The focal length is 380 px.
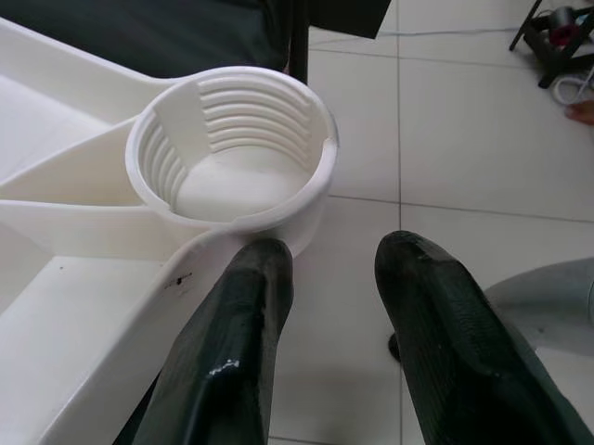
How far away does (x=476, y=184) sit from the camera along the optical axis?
889 mm

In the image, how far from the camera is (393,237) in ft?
0.309

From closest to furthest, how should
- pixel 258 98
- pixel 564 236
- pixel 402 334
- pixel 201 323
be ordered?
pixel 201 323 → pixel 402 334 → pixel 258 98 → pixel 564 236

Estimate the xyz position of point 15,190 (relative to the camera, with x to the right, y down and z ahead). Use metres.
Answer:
(-0.094, -0.010, 0.125)

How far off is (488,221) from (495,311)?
2.885 feet

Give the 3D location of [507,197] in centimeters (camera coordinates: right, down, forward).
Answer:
(47.9, -5.6, 87.8)

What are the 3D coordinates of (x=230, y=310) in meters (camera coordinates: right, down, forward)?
(-0.012, 0.015, 0.064)

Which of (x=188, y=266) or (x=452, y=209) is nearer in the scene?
(x=188, y=266)

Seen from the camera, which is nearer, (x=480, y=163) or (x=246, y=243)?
(x=246, y=243)

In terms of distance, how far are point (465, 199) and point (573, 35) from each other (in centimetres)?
54.5

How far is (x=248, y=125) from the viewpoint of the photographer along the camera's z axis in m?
0.134

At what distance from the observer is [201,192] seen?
132 mm

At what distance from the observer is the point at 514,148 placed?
909 millimetres

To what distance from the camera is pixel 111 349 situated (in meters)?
0.082

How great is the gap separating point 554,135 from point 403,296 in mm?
1042

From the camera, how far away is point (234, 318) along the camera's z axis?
0.206ft

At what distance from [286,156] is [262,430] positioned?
94mm

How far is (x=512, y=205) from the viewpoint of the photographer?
2.864 ft

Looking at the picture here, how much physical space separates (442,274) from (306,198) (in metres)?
0.040

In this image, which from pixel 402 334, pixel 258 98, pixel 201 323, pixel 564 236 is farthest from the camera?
pixel 564 236

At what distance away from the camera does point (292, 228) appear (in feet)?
0.324

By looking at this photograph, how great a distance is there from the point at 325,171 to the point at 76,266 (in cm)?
10.6

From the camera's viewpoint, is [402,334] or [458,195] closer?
[402,334]
